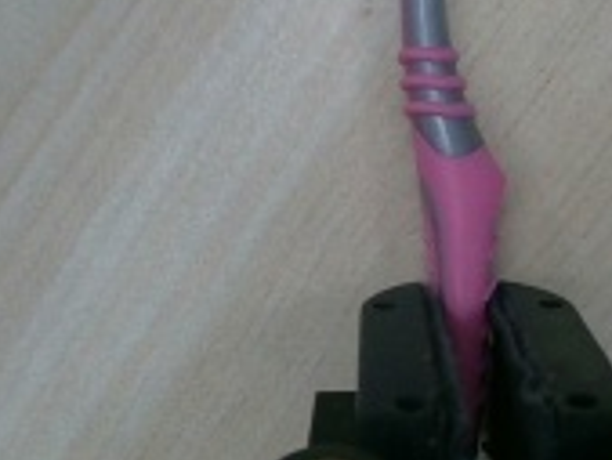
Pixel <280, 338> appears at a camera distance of 4 in.
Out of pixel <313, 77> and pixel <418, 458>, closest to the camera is pixel <418, 458>.
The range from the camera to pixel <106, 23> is 5 in.
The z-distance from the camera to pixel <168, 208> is 5 in.
